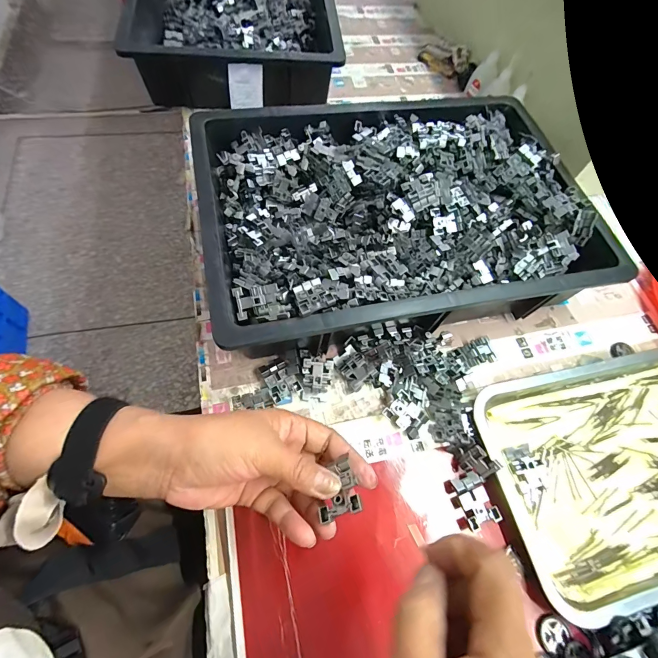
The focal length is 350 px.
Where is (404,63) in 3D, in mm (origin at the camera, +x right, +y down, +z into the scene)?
(150, -527, 701)

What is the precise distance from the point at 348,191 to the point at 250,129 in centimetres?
14.7

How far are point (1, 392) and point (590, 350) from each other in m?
0.579

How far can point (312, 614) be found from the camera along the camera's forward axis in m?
0.327

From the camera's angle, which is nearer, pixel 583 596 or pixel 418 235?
pixel 583 596

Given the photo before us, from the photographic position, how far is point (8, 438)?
22.7cm

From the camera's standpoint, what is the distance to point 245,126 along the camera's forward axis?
0.448 m

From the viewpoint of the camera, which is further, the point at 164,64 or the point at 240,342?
the point at 164,64

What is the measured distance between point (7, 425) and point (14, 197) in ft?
5.755

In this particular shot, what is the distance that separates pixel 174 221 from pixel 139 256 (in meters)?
0.192

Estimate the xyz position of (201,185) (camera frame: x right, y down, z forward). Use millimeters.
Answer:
(-137, -154, 380)

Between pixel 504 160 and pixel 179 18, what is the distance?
2.186 feet

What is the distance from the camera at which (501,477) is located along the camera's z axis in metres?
0.358

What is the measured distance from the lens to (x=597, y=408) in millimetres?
405

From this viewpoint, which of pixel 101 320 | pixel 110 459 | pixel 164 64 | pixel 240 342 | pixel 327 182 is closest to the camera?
pixel 110 459

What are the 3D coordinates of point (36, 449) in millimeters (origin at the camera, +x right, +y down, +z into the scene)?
(-185, 77, 225)

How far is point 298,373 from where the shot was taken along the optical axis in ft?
1.243

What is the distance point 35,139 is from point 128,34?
5.289 feet

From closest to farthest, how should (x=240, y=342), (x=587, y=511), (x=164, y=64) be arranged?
(x=240, y=342) → (x=587, y=511) → (x=164, y=64)

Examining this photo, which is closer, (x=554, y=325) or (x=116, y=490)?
(x=116, y=490)

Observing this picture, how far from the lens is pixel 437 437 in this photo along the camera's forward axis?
0.351m

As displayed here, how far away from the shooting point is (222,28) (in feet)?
2.131

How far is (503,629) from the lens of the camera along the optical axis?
0.542 ft
